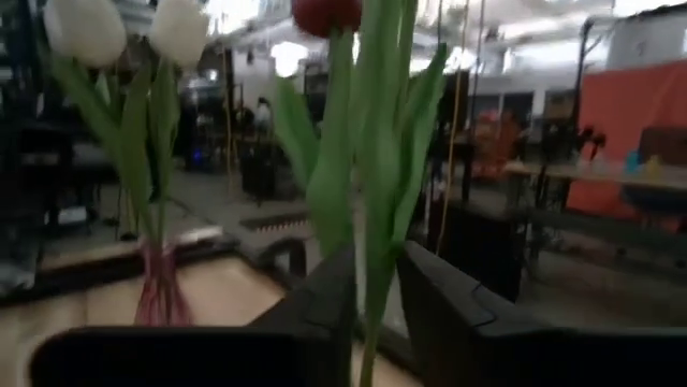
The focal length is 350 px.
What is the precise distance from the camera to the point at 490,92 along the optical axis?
3.92 metres

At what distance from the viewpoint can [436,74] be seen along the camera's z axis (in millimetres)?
111

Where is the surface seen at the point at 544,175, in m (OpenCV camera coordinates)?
(1.320, -0.130, 2.308)

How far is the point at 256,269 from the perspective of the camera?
585 millimetres

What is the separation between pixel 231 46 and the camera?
480.8 cm

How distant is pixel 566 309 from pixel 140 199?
2376mm

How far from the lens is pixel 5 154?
0.975 feet

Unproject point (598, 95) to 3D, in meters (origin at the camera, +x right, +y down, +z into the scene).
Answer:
(2.183, -0.867, 2.991)

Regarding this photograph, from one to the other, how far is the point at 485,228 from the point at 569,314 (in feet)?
2.19

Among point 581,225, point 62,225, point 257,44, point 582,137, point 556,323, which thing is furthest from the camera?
point 257,44

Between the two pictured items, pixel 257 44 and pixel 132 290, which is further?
pixel 257 44

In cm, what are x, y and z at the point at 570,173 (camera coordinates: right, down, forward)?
(142.5, -13.8, 220.1)

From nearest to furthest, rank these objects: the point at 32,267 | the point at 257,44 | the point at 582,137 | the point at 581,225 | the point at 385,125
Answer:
the point at 385,125
the point at 32,267
the point at 581,225
the point at 582,137
the point at 257,44

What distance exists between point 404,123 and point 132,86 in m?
0.20

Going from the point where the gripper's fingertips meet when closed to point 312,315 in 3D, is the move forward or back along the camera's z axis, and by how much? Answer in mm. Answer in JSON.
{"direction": "back", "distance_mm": 48}

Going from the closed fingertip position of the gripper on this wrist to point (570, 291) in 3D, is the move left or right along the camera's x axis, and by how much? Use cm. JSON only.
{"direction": "right", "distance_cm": 143.5}

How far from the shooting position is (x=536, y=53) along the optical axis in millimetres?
3648

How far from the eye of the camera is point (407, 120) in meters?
0.11

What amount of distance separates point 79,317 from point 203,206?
154.45 inches

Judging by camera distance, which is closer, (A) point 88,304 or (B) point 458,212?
(A) point 88,304

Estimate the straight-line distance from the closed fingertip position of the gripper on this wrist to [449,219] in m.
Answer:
2.23

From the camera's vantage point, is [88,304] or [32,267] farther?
[32,267]

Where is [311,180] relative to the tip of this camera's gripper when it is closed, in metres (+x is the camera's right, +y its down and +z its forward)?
(-0.023, -0.024, 0.014)

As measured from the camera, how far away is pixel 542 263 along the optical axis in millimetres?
2648

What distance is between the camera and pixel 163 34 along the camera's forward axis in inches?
8.80

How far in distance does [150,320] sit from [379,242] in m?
0.27

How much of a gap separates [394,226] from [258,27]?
5.32 meters
